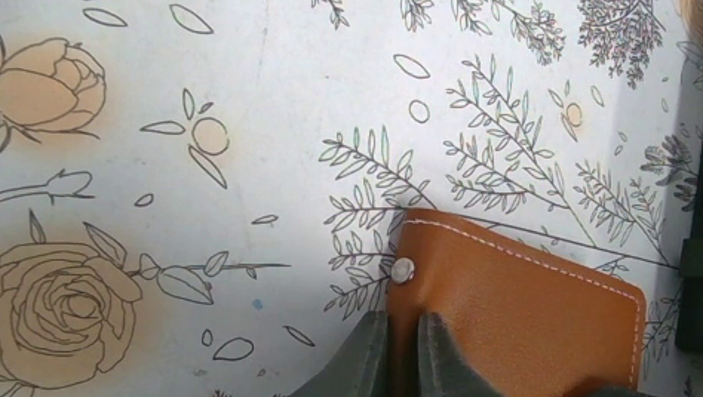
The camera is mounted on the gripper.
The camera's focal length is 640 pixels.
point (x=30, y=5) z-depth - 11.8 cm
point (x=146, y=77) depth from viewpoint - 12.8 cm
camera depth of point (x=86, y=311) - 11.9 cm
